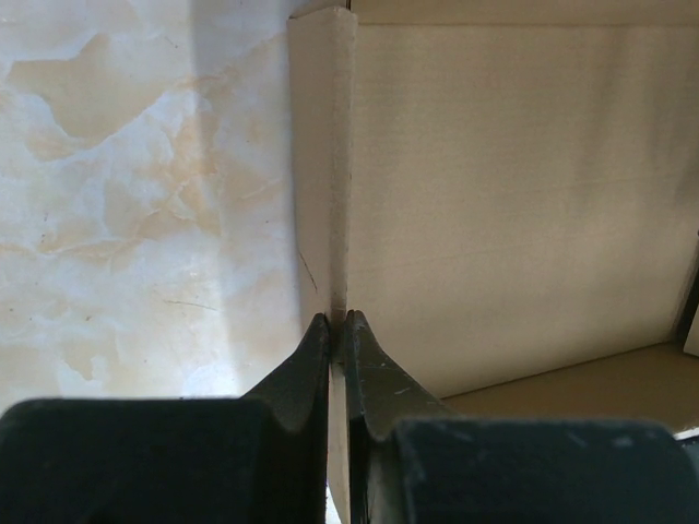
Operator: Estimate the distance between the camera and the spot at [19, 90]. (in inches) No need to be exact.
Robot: 6
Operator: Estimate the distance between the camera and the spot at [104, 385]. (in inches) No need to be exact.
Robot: 7
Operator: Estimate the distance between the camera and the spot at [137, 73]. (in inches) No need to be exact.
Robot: 6
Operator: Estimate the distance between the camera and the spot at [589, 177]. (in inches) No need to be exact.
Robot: 9
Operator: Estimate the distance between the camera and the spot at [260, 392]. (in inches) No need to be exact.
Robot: 3
